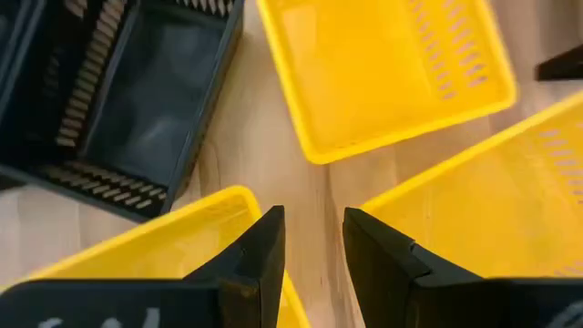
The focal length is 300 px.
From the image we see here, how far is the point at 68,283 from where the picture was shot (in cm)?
3.5

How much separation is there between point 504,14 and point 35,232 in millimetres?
365

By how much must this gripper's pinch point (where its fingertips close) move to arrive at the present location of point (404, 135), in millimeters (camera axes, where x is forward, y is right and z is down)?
(29, 43, -32)

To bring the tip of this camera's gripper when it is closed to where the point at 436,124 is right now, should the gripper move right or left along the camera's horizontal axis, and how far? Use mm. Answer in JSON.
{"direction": "right", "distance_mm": 59}

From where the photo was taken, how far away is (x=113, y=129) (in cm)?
20.9

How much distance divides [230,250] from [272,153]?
13.9cm

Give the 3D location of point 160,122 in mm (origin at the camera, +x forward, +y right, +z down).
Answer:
(208, -91, -30)

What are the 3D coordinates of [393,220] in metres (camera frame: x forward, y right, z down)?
(0.201, 0.071, 0.038)

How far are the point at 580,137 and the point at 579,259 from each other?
0.269 ft

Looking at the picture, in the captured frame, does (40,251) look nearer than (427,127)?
No

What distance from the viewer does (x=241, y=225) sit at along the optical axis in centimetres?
20.4

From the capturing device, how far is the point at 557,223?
19.8 centimetres

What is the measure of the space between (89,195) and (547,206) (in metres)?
0.293

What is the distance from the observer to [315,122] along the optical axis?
0.674 feet

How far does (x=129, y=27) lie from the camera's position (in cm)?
21.2

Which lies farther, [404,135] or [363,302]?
[404,135]

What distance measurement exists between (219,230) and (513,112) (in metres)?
0.220

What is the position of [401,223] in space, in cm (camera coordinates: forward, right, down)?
(20.1, 7.6, 4.0)

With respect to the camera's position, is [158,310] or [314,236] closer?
[158,310]

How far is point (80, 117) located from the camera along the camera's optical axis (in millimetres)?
203

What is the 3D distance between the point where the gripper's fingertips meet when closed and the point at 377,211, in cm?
10.3

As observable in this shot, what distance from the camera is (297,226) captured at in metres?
0.204

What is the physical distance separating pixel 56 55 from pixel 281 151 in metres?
0.148

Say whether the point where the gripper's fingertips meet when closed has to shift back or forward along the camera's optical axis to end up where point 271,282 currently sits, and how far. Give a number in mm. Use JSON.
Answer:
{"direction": "back", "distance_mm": 36}

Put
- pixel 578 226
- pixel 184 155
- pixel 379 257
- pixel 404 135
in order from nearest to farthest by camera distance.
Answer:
pixel 379 257, pixel 404 135, pixel 184 155, pixel 578 226

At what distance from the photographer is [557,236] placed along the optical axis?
0.198 metres

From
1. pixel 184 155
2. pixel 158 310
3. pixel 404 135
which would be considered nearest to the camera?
pixel 158 310
